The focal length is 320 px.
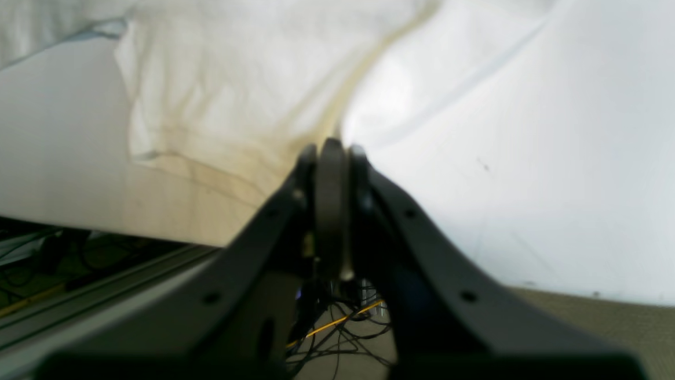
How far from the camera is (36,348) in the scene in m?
0.183

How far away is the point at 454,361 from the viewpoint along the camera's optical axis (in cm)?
3.9

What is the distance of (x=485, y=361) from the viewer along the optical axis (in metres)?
0.039

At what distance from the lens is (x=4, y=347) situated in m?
0.181

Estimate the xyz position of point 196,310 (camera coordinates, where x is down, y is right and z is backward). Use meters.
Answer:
(0.021, -0.025, -0.056)

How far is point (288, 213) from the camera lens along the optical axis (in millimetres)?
85

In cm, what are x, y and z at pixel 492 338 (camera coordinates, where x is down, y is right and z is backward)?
(2.3, 2.4, -4.9)

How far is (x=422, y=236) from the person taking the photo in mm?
73

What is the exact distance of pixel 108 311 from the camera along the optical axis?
0.215 metres

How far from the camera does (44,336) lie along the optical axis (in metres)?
0.190

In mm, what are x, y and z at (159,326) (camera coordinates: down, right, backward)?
(22, -29, -53)

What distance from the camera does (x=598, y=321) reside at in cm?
72.4
